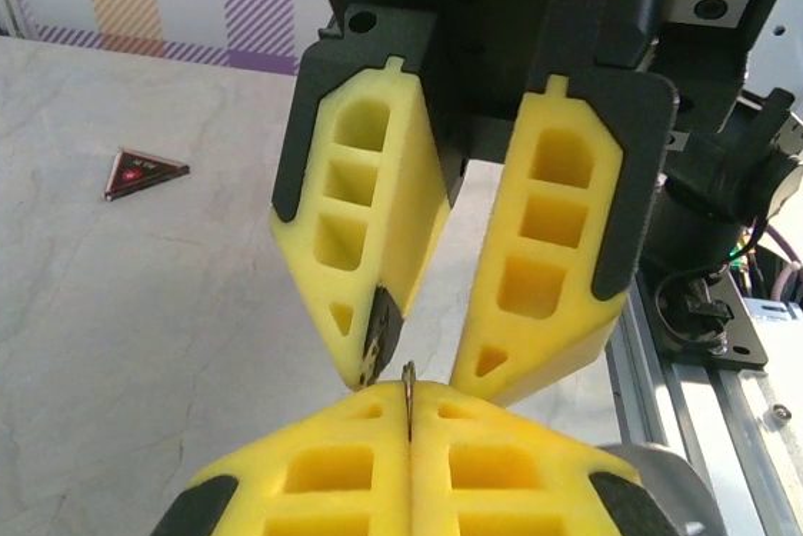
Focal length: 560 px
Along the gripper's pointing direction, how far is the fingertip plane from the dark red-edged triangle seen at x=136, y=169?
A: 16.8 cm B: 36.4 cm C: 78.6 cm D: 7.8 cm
B: 36.4 cm
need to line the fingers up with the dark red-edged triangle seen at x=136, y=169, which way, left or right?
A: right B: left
B: left
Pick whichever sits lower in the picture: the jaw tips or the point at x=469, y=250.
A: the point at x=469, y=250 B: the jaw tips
B: the jaw tips
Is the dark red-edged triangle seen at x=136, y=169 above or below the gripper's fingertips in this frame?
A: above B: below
A: above
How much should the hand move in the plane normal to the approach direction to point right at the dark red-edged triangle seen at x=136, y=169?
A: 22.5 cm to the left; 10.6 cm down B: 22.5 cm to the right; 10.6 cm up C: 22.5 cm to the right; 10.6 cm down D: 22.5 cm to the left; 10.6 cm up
A: 22.5 cm to the left; 10.6 cm down
